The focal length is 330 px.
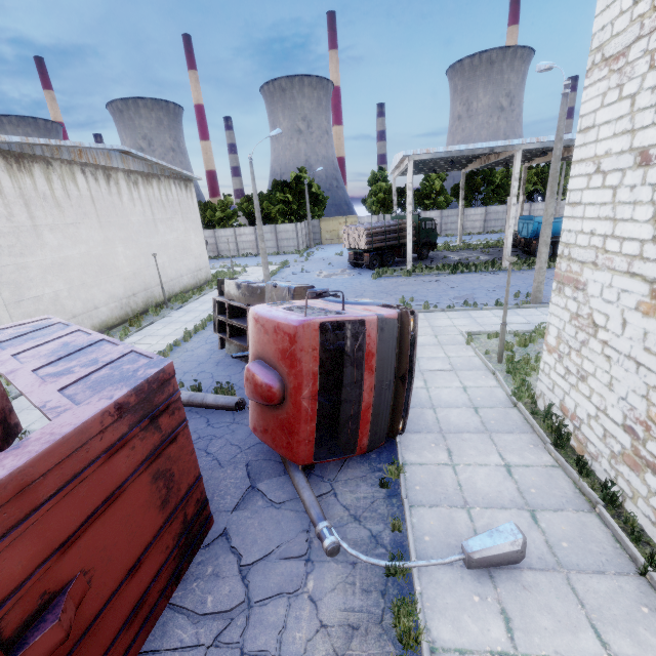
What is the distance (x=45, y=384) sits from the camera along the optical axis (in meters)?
4.18

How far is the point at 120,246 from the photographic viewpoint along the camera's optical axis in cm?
1780

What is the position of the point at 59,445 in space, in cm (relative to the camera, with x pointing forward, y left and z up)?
(308, 252, -110)

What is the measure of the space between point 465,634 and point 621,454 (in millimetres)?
3859

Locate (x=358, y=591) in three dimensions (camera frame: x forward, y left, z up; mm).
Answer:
(4520, -417, -3637)

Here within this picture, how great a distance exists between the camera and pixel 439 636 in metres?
3.99

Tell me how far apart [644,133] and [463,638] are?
285 inches

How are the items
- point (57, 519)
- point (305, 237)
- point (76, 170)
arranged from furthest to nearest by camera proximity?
point (305, 237)
point (76, 170)
point (57, 519)

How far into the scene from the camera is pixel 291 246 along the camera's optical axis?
4303cm

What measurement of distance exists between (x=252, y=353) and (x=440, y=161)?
29.2 m

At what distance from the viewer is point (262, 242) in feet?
80.7

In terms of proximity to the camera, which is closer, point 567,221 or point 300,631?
point 300,631

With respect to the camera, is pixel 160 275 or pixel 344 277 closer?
pixel 160 275

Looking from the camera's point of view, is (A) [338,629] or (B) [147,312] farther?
(B) [147,312]

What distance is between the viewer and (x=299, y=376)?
5715 mm

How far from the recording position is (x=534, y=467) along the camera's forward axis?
6.32 m

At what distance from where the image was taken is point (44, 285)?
13555 millimetres

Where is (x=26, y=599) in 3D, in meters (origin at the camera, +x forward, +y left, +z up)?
(2.82, 2.60, -2.33)

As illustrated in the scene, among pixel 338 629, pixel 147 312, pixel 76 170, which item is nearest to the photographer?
pixel 338 629

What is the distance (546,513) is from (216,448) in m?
6.55

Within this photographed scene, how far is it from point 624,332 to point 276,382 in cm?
580

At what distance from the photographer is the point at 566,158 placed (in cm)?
3158

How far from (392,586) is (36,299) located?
1602 centimetres
